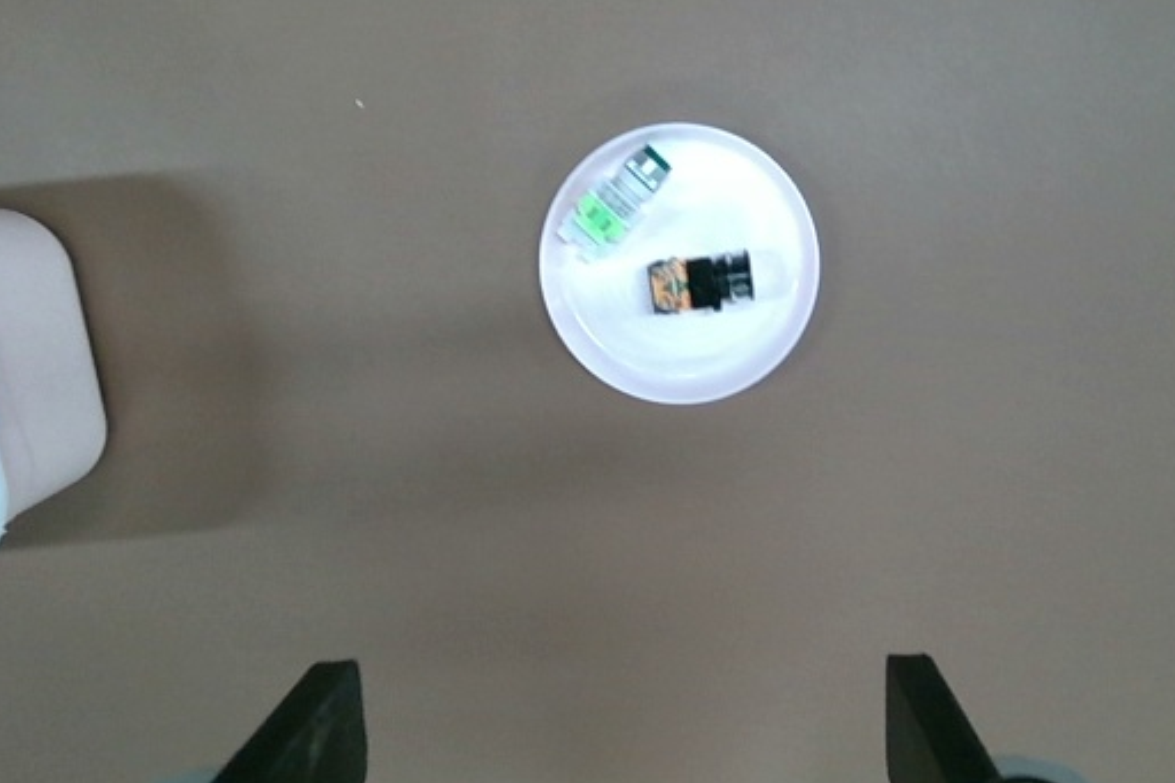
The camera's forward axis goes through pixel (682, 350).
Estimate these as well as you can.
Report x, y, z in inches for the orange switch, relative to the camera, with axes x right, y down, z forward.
[0.5, -1.7, 23.5]
